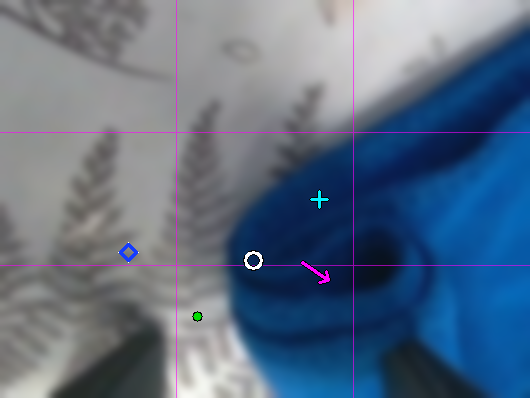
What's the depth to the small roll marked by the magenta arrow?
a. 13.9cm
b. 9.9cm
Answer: a
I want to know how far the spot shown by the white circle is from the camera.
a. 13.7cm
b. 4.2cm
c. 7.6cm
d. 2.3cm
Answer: a
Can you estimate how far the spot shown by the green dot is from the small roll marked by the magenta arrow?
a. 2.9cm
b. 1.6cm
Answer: a
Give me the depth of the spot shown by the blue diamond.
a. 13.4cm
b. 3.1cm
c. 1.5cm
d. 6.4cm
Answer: a
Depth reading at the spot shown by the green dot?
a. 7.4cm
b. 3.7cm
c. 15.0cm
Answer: c
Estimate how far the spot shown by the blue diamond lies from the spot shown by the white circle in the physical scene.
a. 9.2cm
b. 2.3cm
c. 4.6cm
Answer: b
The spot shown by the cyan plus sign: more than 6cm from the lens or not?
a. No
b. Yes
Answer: b
